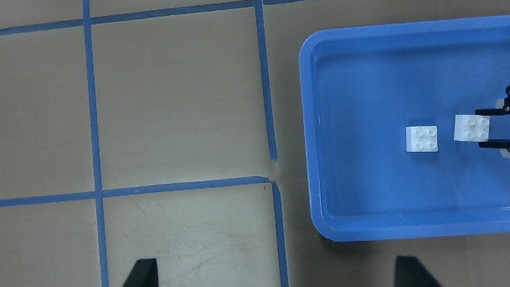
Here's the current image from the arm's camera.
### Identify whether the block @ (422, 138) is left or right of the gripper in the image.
right

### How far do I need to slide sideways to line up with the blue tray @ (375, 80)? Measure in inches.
6.1 in right

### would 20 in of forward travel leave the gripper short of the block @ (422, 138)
no

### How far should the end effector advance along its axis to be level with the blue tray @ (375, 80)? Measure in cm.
about 36.3 cm

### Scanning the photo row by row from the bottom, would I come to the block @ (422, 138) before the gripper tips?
no

